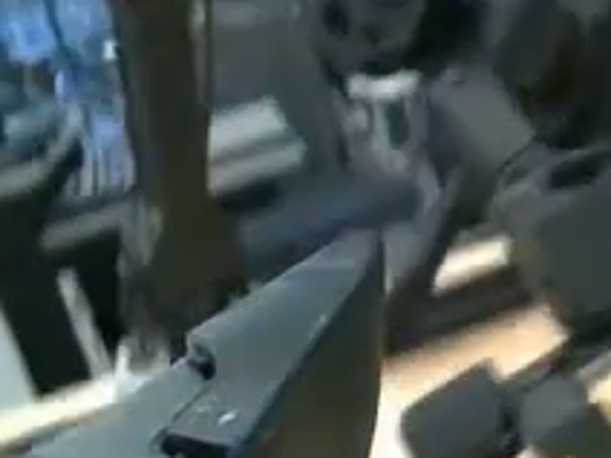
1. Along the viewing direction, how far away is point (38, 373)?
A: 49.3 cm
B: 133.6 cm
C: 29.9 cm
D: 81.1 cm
B
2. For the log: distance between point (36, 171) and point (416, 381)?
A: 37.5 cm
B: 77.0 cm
B
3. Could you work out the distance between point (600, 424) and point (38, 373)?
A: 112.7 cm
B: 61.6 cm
A
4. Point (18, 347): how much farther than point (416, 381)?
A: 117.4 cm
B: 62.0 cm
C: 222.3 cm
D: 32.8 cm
B
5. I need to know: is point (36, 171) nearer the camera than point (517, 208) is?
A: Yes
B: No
B
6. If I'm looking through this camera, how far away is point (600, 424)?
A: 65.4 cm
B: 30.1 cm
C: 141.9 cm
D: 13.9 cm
B
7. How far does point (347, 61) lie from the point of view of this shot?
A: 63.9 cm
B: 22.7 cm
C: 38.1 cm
C
